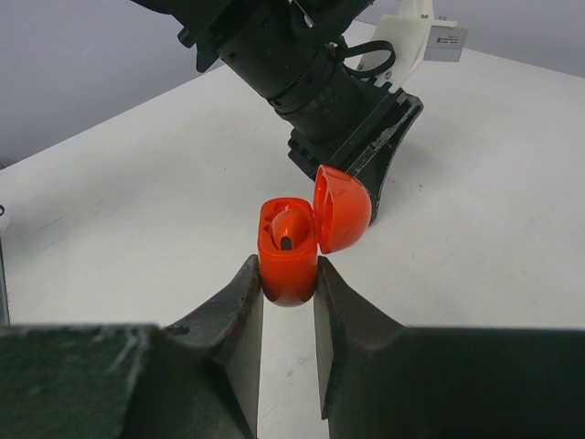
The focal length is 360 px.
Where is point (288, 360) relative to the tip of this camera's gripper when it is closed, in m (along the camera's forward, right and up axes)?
(0.123, -0.003, -0.089)

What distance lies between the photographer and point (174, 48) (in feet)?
2.253

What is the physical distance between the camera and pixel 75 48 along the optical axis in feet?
1.962

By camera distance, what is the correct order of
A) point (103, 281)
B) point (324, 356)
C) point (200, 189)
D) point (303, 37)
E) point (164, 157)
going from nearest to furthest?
point (324, 356) < point (303, 37) < point (103, 281) < point (200, 189) < point (164, 157)

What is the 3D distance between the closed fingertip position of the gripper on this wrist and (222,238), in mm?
234

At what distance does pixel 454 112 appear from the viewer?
0.447m

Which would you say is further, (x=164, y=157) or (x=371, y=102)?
(x=164, y=157)

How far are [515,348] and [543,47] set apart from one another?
2.027ft

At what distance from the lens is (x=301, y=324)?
291mm

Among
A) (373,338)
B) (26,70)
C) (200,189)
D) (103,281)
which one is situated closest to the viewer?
(373,338)

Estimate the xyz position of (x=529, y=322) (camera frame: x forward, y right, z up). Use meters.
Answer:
(0.260, 0.174, -0.074)

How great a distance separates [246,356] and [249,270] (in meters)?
0.043

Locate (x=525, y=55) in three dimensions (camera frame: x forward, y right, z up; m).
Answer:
(0.515, 0.338, 0.244)

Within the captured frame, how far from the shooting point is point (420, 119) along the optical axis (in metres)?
0.451

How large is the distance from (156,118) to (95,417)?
0.618 meters

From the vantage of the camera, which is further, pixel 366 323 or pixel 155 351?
pixel 366 323

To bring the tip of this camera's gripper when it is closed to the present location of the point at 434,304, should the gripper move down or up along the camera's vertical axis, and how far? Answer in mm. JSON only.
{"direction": "down", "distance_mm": 48}

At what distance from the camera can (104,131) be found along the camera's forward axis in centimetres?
58.3

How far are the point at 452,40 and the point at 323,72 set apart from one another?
109mm

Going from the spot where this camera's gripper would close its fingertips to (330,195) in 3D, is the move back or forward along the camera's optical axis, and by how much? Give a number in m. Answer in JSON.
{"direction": "back", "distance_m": 0.036}

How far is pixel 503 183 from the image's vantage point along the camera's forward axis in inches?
13.94

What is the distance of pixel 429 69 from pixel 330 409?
0.553 m

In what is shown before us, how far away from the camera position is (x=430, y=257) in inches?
12.28

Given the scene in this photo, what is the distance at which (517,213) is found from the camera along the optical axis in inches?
12.87

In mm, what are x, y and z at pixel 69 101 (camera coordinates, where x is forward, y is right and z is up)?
(633, -405, 217)

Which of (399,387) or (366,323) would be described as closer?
(399,387)

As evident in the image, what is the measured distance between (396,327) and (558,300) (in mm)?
262
